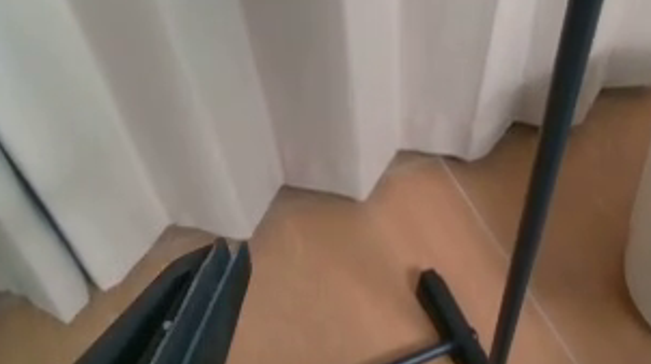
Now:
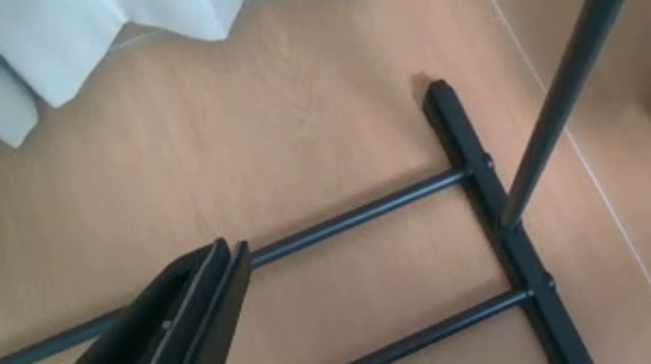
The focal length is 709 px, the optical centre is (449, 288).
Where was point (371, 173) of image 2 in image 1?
[371, 347]
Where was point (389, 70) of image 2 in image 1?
[387, 266]
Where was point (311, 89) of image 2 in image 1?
[321, 280]
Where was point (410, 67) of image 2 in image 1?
[405, 263]
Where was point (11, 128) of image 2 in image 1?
[67, 306]
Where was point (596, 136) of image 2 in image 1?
[570, 321]
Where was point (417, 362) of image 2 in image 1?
out of view
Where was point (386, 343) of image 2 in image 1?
out of view
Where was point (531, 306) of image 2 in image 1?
out of view
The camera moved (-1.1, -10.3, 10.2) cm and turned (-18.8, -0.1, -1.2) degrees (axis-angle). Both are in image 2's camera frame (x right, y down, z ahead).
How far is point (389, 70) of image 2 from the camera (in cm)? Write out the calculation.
Match in image 1: (387, 266)
Lens distortion: small
With the camera's turn undone = (387, 266) rotated by (18.8, 0.1, 1.2) degrees = (387, 20)
Disparity in y = 20 - 70 = -50 px
Pixels from centre = 20 - 288 = -268 px
Depth = (focal length * move down - pixels from centre * move ahead) / disparity = (709 * (-10.3) - (-268) * 10.2) / (-50) = (-7302.7 - (-2733.6)) / (-50) = -4569.1 / (-50) = 91.4 cm
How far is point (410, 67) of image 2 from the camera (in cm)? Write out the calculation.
Match in image 1: (405, 263)
Lens distortion: small
With the camera's turn undone = (405, 263) rotated by (18.8, 0.1, 1.2) degrees = (406, 17)
Disparity in y = 17 - 67 = -50 px
Pixels from centre = 17 - 288 = -271 px
Depth = (focal length * move down - pixels from centre * move ahead) / disparity = (709 * (-10.3) - (-271) * 10.2) / (-50) = (-7302.7 - (-2764.2)) / (-50) = -4538.5 / (-50) = 90.8 cm
